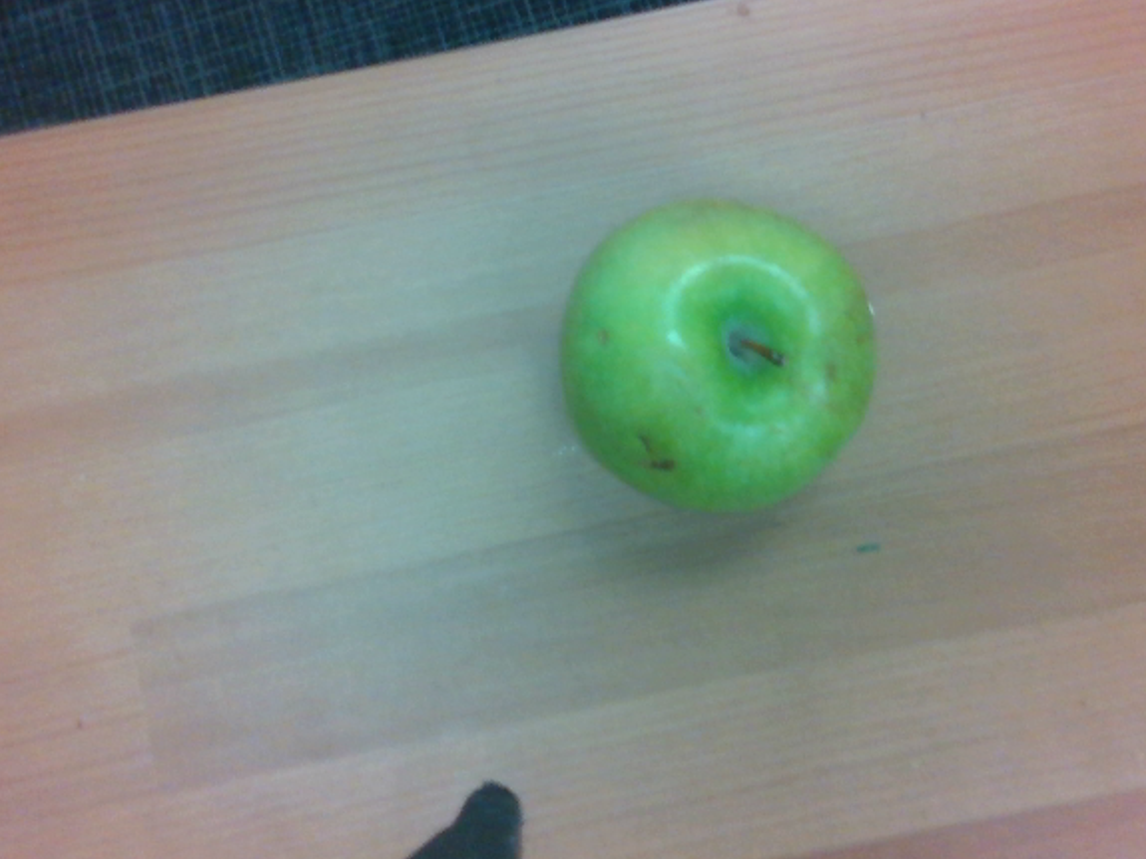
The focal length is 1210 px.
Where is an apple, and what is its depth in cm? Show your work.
Position in the image: (718, 355)
Opposite edges: (561, 355), (875, 355)
Size in the image = 875 − 561 = 314 px
Real size ≈ 7.0 cm
Distance from the camera = focal length × real size / size in the image = 1210 × 7.0 / 314 = 27.0 cm
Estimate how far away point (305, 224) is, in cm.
31.0
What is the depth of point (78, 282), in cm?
30.9
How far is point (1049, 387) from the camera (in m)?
0.308
